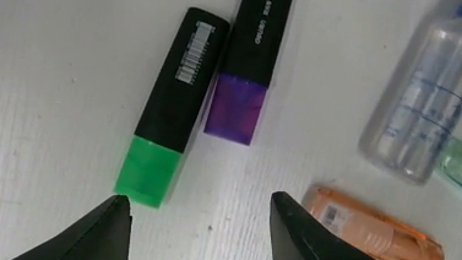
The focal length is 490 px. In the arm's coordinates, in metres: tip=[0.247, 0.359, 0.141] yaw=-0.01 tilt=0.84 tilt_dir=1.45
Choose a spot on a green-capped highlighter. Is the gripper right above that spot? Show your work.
Green-capped highlighter: at (180, 90)
Spot straight below the gripper: (180, 171)
Error right in the picture ≈ 0.000 m
Error up in the picture ≈ 0.043 m
Picture right, in the arm's axes = (cos(yaw), sin(yaw)) = (cos(-0.01), sin(-0.01)) = (1.000, -0.010)
Picture up, in the arm's axes = (-sin(yaw), cos(yaw)) = (0.010, 1.000)
Move = error right * picture right + error up * picture up = 0.000 * (1.000, -0.010) + 0.043 * (0.010, 1.000) = (0.000, 0.043) m
Target = tip + move = (0.247, 0.359) + (0.000, 0.043) = (0.247, 0.402) m
Distance to move = sqrt(0.000^2 + 0.043^2) = 0.043 m
Lined up (within 0.02 m)? 0.043 >= 0.02, so no
